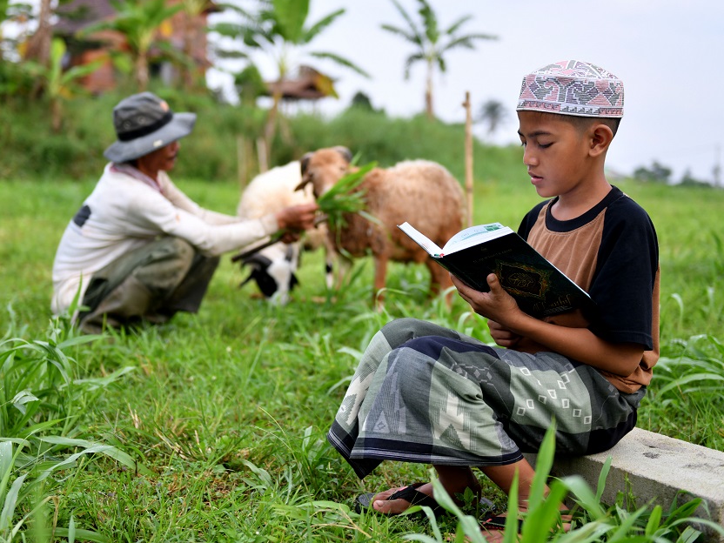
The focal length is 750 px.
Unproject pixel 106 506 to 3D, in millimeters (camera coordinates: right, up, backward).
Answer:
(-778, -714, -2258)

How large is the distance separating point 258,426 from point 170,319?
214 cm

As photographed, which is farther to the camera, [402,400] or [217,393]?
[217,393]

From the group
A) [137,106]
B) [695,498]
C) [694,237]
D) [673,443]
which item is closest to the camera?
[695,498]

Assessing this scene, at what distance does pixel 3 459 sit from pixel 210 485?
0.69 m

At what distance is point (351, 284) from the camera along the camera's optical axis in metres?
4.95

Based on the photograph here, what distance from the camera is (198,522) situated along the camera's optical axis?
226 centimetres

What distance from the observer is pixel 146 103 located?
4.68 meters

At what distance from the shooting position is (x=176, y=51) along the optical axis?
17.6 m

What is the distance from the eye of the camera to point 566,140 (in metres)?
2.16

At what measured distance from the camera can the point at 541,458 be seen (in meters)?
1.52

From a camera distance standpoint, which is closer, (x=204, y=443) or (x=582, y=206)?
(x=582, y=206)

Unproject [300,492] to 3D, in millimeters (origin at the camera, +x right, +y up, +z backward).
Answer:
(-210, -755, -2553)

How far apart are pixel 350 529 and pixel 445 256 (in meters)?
0.87

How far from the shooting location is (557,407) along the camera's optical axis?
217 cm

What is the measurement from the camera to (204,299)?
584 centimetres

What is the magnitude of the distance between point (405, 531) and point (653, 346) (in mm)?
885

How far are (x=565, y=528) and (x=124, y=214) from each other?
340 centimetres

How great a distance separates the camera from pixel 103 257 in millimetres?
4682

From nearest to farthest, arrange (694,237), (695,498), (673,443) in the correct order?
(695,498) → (673,443) → (694,237)

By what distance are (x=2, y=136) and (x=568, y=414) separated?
47.8ft

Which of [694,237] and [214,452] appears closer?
[214,452]

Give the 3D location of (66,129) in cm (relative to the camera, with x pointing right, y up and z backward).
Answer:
(-618, 297, -1548)
